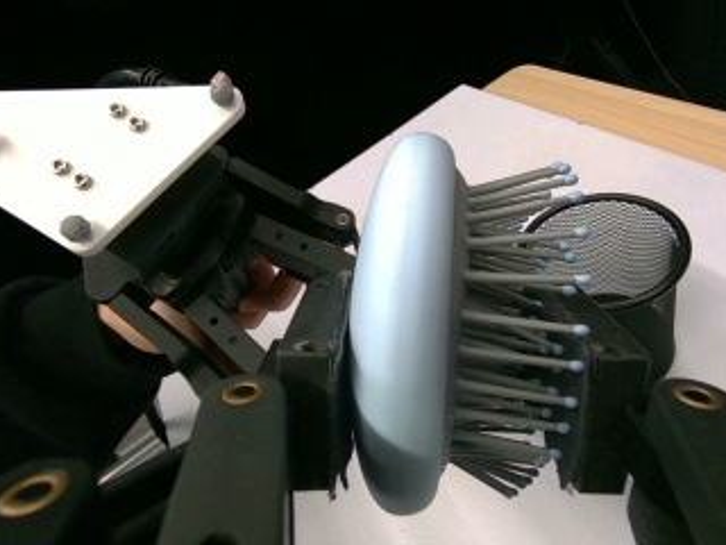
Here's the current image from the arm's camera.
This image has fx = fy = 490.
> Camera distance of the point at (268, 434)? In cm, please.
Depth: 6.1 cm.
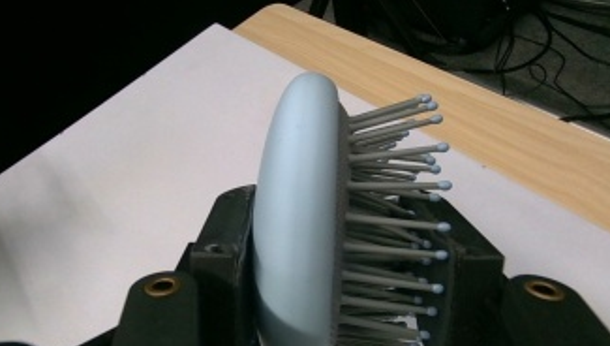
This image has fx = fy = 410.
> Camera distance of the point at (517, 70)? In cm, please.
Depth: 134.3 cm.
